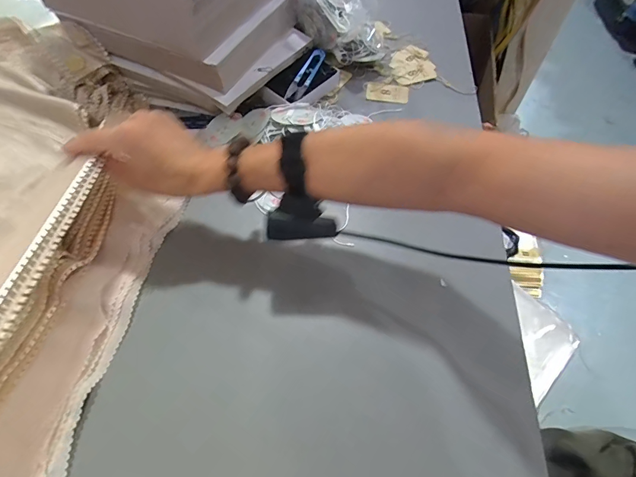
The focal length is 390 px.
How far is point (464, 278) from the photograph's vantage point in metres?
0.429

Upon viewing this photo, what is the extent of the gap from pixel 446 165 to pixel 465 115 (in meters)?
0.356

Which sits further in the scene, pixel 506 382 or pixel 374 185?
pixel 506 382

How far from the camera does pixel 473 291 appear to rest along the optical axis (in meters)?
0.424

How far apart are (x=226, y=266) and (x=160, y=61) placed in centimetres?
29.8

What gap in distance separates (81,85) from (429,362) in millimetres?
608

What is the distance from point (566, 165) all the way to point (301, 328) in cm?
28.2

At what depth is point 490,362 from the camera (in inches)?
15.29

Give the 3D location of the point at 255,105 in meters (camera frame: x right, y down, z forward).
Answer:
(-0.095, -0.202, 0.587)

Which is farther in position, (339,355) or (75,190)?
(339,355)

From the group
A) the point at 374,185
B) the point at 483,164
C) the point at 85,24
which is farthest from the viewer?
the point at 85,24

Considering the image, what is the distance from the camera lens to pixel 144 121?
35.8 centimetres

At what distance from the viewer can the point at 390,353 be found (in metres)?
0.397

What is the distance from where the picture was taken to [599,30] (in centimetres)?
188.6

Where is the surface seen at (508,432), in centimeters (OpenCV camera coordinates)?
(17.5, 17.8, 35.4)

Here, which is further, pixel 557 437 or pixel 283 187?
pixel 557 437

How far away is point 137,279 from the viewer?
425 millimetres

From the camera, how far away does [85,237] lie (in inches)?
16.96

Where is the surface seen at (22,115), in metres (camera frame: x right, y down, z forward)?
(-0.385, -0.161, 0.502)

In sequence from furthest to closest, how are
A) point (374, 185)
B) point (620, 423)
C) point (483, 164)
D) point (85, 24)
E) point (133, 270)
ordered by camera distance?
point (620, 423)
point (85, 24)
point (133, 270)
point (374, 185)
point (483, 164)

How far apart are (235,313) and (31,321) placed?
19.5 cm

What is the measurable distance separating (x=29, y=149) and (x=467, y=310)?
0.548 metres

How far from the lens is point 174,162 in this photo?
36.2cm
